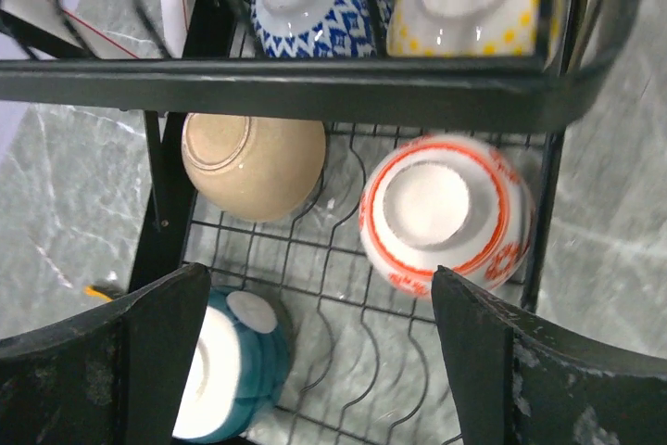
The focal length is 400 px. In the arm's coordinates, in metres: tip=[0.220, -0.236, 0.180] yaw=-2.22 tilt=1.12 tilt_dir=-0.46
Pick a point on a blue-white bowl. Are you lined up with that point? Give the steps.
Blue-white bowl: pixel (305, 28)
Spot straight below the gripper: (391, 286)
Offset right in the image ≈ -0.053 m
Offset up in the image ≈ 0.179 m
Image right, in the arm's axes = (cos(yaw), sin(yaw)) = (cos(-2.22), sin(-2.22)) = (-0.605, -0.797)
Image up, in the arm's axes = (-sin(yaw), cos(yaw)) = (0.797, -0.605)
Move = offset right * image right + offset up * image up = -0.053 * (-0.605, -0.797) + 0.179 * (0.797, -0.605) = (0.175, -0.066) m
New position = tip + move = (0.220, -0.236) + (0.175, -0.066) = (0.395, -0.302) m
Length of the move = sqrt(0.175^2 + (-0.066)^2) = 0.187 m
Lined up (within 0.02 m)? 0.187 >= 0.02, so no
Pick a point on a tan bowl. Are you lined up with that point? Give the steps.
Tan bowl: pixel (253, 157)
Spot straight below the gripper: (391, 286)
Offset right in the image ≈ -0.087 m
Offset up in the image ≈ 0.086 m
Image right, in the arm's axes = (cos(yaw), sin(yaw)) = (cos(-2.22), sin(-2.22)) = (-0.605, -0.797)
Image up, in the arm's axes = (-sin(yaw), cos(yaw)) = (0.797, -0.605)
Move = offset right * image right + offset up * image up = -0.087 * (-0.605, -0.797) + 0.086 * (0.797, -0.605) = (0.121, 0.017) m
New position = tip + move = (0.220, -0.236) + (0.121, 0.017) = (0.341, -0.219) m
Length of the move = sqrt(0.121^2 + 0.017^2) = 0.122 m
Lined up (within 0.02 m)? 0.122 >= 0.02, so no
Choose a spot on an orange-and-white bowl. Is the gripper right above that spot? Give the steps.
Orange-and-white bowl: pixel (446, 209)
Spot straight below the gripper: (391, 286)
Offset right in the image ≈ 0.039 m
Offset up in the image ≈ 0.040 m
Image right, in the arm's axes = (cos(yaw), sin(yaw)) = (cos(-2.22), sin(-2.22)) = (-0.605, -0.797)
Image up, in the arm's axes = (-sin(yaw), cos(yaw)) = (0.797, -0.605)
Move = offset right * image right + offset up * image up = 0.039 * (-0.605, -0.797) + 0.040 * (0.797, -0.605) = (0.008, -0.055) m
New position = tip + move = (0.220, -0.236) + (0.008, -0.055) = (0.228, -0.291) m
Length of the move = sqrt(0.008^2 + (-0.055)^2) = 0.056 m
Lined up (within 0.02 m)? 0.056 >= 0.02, so no
